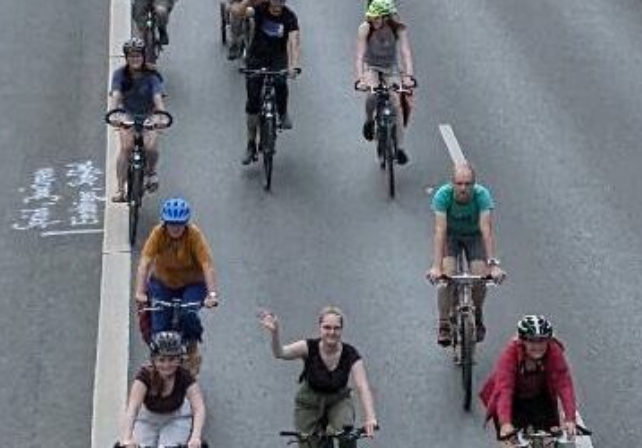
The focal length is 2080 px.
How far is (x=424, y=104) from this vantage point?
20.2 m

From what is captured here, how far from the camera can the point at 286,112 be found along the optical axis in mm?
18854

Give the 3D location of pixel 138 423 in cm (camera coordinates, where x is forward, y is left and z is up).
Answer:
(1151, 100, -110)

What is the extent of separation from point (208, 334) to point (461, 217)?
85.1 inches

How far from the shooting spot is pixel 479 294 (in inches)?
546

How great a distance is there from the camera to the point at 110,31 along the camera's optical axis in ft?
74.9

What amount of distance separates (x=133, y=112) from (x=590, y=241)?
379 centimetres

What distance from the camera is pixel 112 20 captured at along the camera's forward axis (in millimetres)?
23250

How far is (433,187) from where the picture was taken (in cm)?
1788

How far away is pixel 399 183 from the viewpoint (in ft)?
58.9

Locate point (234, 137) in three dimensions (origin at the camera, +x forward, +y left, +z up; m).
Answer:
(19.31, 0.81, 0.81)

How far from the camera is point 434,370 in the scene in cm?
1424

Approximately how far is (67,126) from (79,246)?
325 cm

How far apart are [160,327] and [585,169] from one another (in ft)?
19.6

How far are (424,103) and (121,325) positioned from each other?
19.8ft

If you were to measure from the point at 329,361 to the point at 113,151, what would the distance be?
22.3ft

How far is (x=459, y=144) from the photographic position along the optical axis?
19033 millimetres

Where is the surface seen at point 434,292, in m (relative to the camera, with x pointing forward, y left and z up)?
(15.55, -0.85, -0.51)
